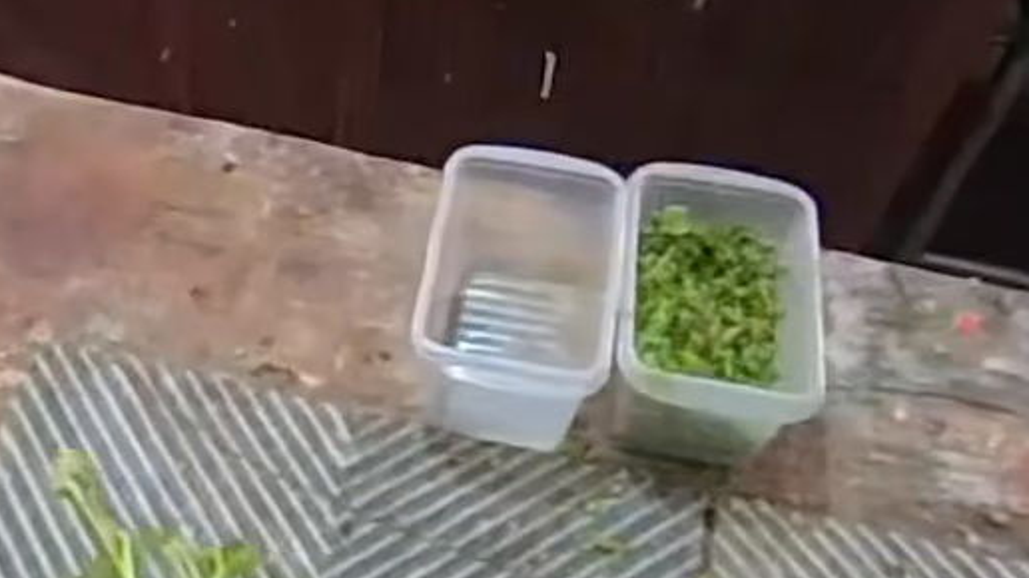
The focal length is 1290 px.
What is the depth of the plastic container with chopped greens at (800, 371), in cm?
72.8
